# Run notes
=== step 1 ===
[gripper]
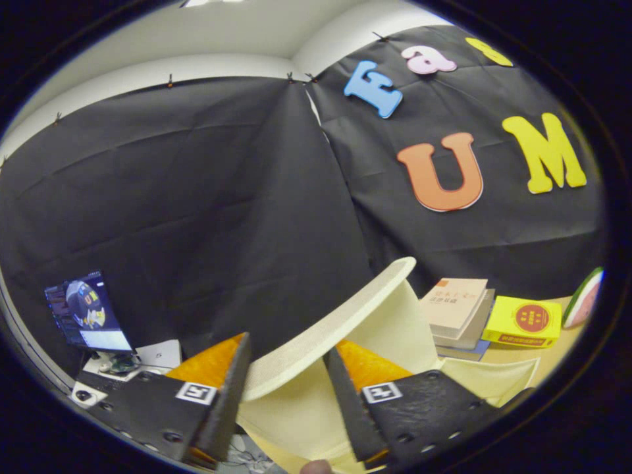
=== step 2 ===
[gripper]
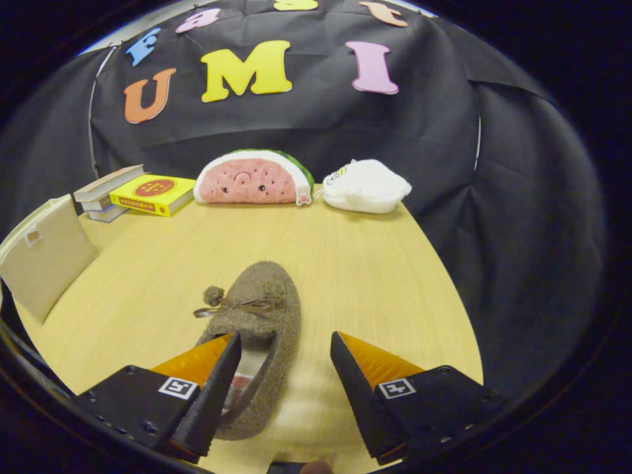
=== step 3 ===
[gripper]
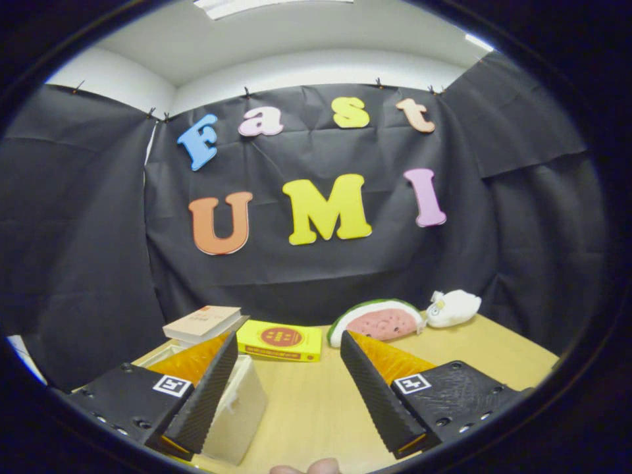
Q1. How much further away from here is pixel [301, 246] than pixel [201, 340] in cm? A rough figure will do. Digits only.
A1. 46

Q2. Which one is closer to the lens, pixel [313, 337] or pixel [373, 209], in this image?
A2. pixel [313, 337]

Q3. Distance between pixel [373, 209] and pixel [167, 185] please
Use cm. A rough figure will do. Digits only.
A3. 107

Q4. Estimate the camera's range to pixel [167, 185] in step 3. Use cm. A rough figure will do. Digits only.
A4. 91

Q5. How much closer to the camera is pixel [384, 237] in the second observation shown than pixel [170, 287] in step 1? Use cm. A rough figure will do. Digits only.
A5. 23

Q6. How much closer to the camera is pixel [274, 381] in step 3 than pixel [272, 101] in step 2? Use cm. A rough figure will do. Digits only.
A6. 21

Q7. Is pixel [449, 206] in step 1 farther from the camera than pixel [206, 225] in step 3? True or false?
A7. False.

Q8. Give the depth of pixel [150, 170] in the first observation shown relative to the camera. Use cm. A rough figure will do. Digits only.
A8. 58

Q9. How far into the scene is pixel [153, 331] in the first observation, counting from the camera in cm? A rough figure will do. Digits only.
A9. 61

